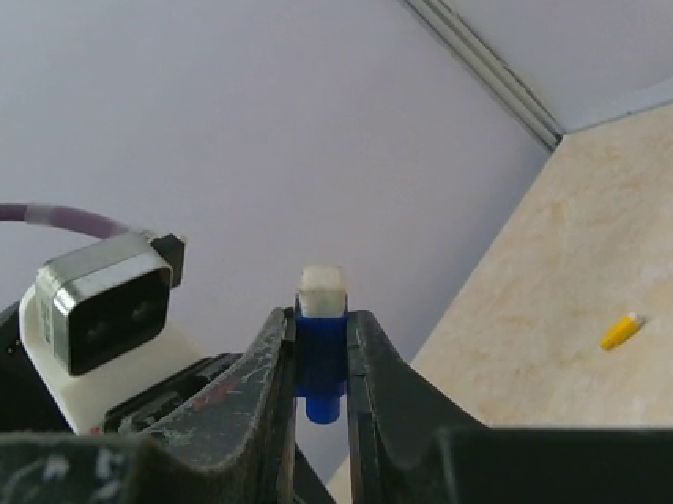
If you measured straight from point column 18, row 361 to point column 175, row 326 with a ruler, what would you get? -> Estimated: 7.5 centimeters.
At what distance from the camera does point column 175, row 326 appear? -> The depth is 25.4 centimeters.
quick check: point column 144, row 134 or point column 18, row 361 closer to cam? -> Going with point column 18, row 361.
Point column 78, row 374: more than 33 centimeters from the lens or not? Return a boolean. -> False
Point column 610, row 411: less than 22 centimeters from camera? Return a boolean. -> False
How far is point column 144, row 134 from point column 78, row 374? -> About 59.7 centimeters apart.
i need the depth for point column 89, row 90 -> Somewhere near 75.2 centimeters.
How much distance separates the camera from point column 500, row 49? -> Its depth is about 90.9 centimeters.
